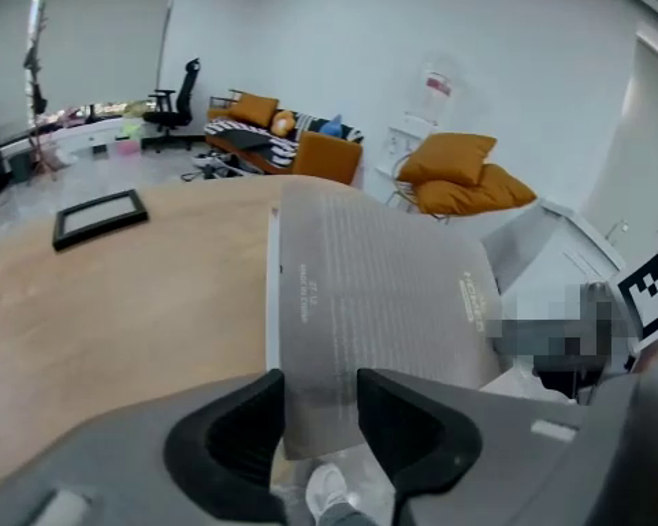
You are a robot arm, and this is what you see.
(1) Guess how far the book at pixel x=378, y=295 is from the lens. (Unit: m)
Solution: About 0.128 m.
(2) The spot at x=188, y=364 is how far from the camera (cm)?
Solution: The depth is 15.6 cm.
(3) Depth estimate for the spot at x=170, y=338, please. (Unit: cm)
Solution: Roughly 16.6 cm.
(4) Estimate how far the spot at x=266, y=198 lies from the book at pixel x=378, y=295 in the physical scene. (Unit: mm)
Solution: My estimate is 379 mm.
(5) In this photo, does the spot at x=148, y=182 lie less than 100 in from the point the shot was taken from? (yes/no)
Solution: yes
